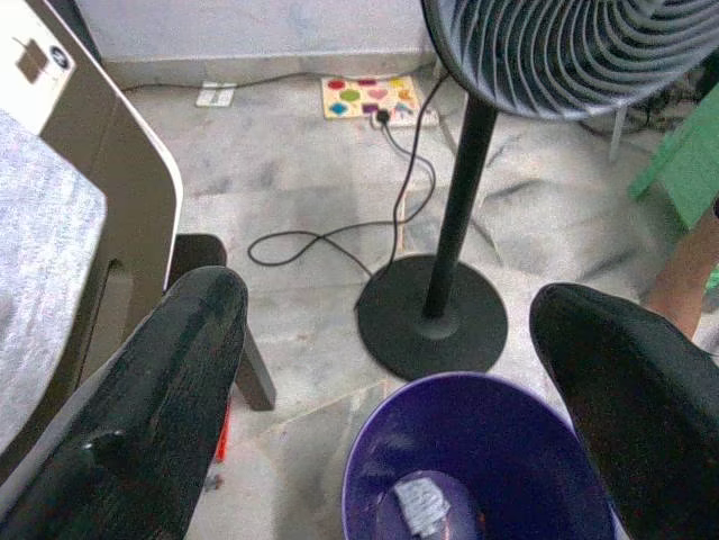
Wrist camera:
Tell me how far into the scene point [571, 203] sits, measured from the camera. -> Looking through the camera, point [571, 203] is about 109.7 cm away.
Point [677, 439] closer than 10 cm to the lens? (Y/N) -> Y
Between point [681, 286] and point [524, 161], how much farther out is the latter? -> How much farther point [524, 161] is than point [681, 286] from the camera: 33.5 cm.
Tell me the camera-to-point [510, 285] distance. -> In camera coordinates, point [510, 285] has a depth of 95.5 cm.
